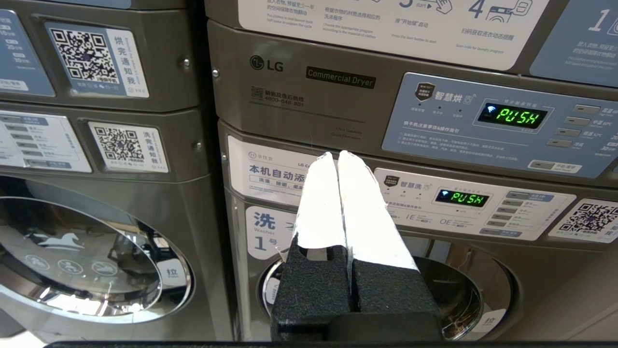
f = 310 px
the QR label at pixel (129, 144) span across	10 centimetres
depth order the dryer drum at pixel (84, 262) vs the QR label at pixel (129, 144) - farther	the dryer drum
